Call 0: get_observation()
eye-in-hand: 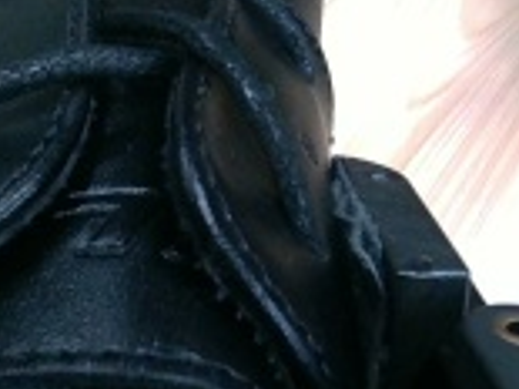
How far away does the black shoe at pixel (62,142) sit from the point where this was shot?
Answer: 0.075 meters
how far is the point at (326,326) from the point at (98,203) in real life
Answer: 0.027 meters
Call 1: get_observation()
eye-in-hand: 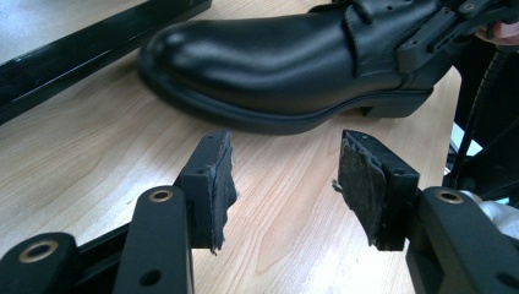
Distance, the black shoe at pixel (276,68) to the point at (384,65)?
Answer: 0.084 meters
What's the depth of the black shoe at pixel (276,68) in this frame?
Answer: 0.165 meters
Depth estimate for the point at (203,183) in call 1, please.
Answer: 0.074 meters
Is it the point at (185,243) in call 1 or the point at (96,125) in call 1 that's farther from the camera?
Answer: the point at (96,125) in call 1
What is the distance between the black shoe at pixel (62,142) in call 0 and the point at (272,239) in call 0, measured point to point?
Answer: 0.024 meters
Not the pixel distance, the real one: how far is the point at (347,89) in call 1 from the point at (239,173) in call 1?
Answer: 0.102 meters
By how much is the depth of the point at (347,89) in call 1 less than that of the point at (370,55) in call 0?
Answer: 0.076 meters
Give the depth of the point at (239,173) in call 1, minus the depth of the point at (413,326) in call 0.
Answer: 0.129 meters
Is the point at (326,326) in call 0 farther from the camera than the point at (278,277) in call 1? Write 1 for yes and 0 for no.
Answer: 0
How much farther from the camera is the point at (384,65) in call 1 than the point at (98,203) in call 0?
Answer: 0.115 meters
